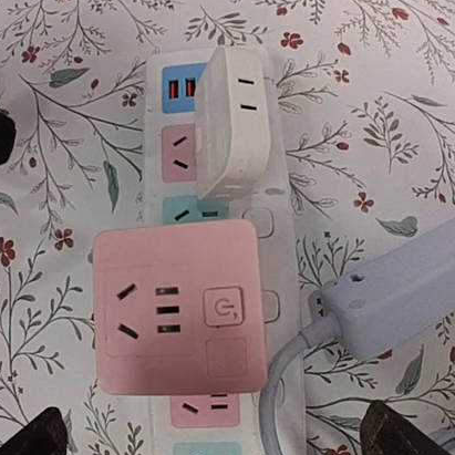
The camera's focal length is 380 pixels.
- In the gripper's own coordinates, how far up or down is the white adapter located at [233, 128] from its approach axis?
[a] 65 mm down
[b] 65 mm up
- b
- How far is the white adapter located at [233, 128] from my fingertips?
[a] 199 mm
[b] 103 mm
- b
